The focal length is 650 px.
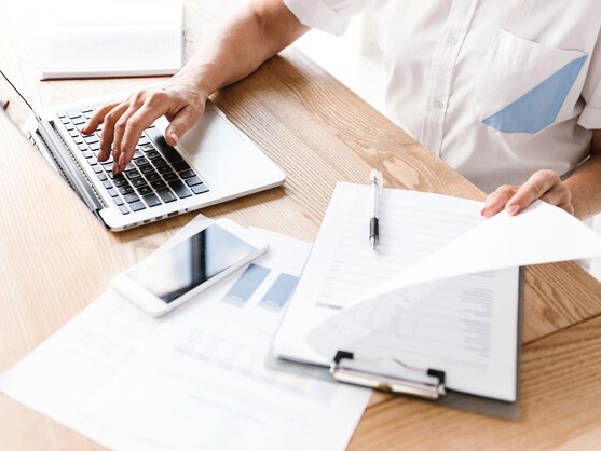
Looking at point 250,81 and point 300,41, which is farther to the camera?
point 300,41

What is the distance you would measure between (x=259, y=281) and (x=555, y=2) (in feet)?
2.01

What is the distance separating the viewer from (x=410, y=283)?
68cm

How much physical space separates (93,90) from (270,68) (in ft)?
0.98

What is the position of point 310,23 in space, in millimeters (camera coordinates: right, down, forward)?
(17, -363, 1166)

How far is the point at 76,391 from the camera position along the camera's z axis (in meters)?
0.60

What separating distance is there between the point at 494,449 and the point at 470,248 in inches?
8.0

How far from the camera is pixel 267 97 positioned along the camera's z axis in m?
1.06

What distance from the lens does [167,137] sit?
90 cm

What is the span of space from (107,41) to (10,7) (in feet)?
0.88

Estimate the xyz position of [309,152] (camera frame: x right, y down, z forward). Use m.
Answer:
(0.01, -0.10, 0.93)

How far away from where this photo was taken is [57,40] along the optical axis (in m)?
1.17

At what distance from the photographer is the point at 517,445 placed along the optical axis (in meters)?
0.56

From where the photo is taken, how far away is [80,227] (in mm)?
788

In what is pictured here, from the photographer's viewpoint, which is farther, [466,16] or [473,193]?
[466,16]

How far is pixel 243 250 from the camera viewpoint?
0.75 meters

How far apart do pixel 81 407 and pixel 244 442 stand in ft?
0.50

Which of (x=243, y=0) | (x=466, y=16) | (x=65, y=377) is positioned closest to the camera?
(x=65, y=377)

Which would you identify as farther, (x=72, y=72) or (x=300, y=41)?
(x=300, y=41)

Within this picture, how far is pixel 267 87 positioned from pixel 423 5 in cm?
29

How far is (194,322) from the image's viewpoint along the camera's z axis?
672mm

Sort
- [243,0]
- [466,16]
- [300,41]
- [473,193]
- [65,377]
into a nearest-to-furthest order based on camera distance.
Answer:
[65,377] < [473,193] < [466,16] < [243,0] < [300,41]

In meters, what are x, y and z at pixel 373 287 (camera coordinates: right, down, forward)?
(0.08, 0.07, 0.69)
